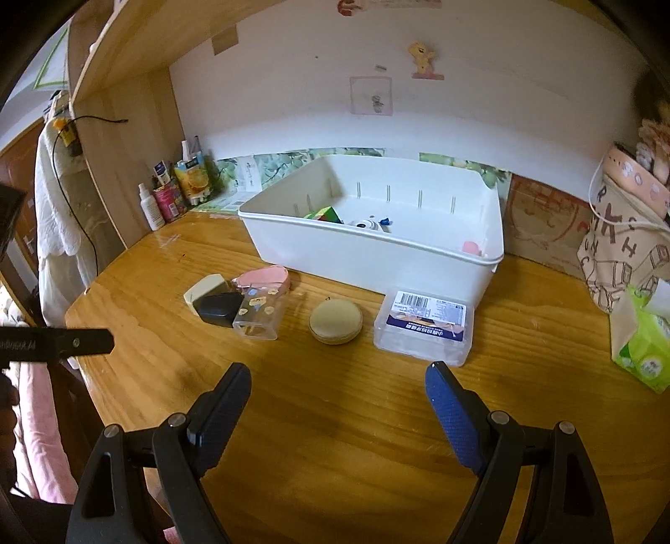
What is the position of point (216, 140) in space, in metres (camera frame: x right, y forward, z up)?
(-0.311, 0.516, 0.394)

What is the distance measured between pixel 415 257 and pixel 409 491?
0.198 metres

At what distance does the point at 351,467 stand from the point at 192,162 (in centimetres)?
70.0

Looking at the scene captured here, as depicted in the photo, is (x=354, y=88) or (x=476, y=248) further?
(x=354, y=88)

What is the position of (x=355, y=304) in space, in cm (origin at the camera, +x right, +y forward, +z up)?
(1.8, 28.8, -0.9)

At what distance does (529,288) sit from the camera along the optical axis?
10.74 inches

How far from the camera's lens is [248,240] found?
16.47 inches

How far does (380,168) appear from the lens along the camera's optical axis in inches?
16.17

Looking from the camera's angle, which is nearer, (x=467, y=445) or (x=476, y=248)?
(x=467, y=445)

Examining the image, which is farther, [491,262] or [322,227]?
[322,227]

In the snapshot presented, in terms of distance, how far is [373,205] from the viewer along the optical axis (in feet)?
1.461

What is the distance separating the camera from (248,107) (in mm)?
422

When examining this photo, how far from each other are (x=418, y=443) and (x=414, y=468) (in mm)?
22

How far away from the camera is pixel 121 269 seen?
0.434 meters

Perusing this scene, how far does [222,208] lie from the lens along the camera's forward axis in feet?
1.793

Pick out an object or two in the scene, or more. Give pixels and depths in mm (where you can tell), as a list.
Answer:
- black case [218,309]: 273 mm
- green tissue pack [643,347]
- round tan case [336,322]: 253 mm
- beige angular case [205,288]: 300 mm
- pink-lidded box [263,278]: 314 mm
- white bin [369,255]: 253 mm

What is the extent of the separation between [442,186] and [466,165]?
5.8 cm

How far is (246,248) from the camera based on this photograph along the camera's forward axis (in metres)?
0.400
